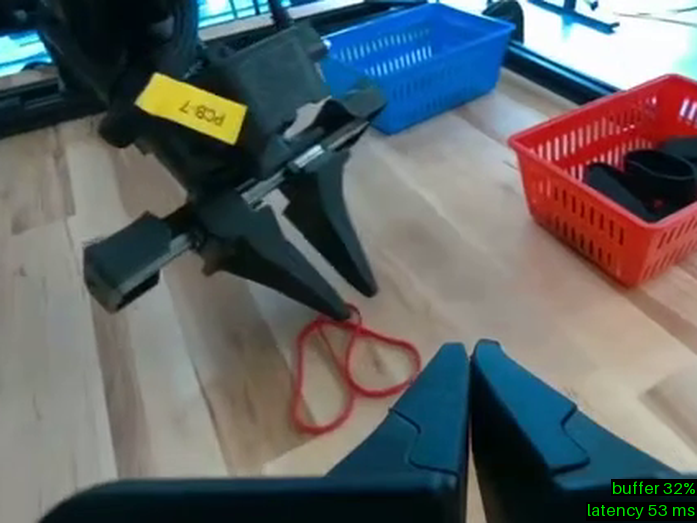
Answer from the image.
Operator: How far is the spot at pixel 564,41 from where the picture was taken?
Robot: About 274.7 centimeters.
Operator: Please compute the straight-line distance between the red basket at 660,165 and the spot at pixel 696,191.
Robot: About 2.9 centimeters.
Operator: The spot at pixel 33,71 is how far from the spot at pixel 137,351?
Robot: About 46.2 centimeters.
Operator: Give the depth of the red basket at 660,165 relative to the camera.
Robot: About 31.4 centimeters.
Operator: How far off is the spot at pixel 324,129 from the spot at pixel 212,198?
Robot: About 8.0 centimeters.
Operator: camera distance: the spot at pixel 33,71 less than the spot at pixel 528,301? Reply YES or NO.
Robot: NO.
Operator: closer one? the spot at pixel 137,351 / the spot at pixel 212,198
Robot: The spot at pixel 212,198.
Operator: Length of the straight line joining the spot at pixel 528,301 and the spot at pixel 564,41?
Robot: About 293.3 centimeters.
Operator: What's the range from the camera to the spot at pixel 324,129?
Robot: About 30.3 centimeters.
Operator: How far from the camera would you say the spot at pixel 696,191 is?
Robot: About 29.5 centimeters.
